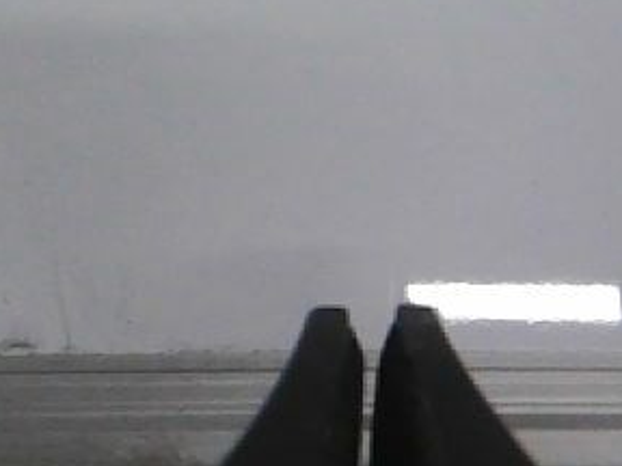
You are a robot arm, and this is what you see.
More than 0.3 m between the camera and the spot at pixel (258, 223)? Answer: nope
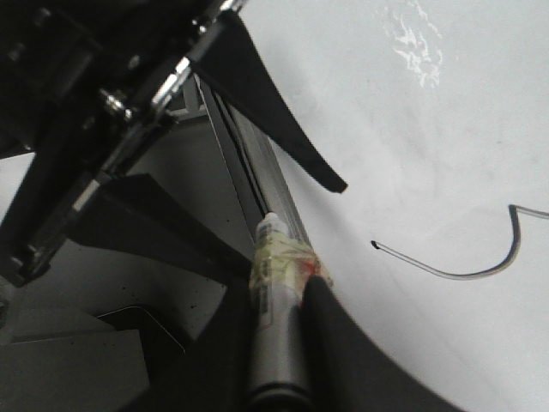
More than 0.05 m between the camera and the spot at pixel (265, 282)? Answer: yep
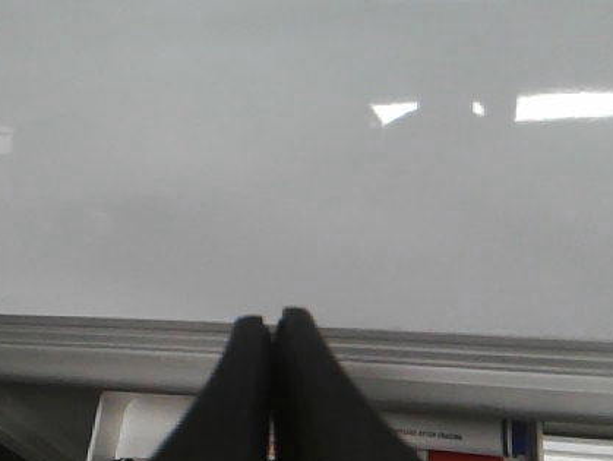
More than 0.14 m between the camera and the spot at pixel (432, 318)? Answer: yep
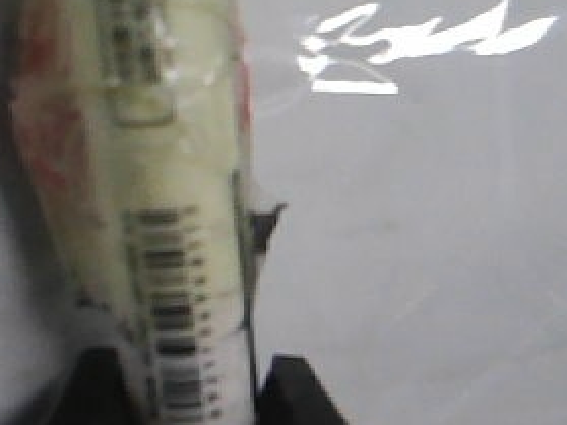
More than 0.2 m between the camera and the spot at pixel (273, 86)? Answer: nope
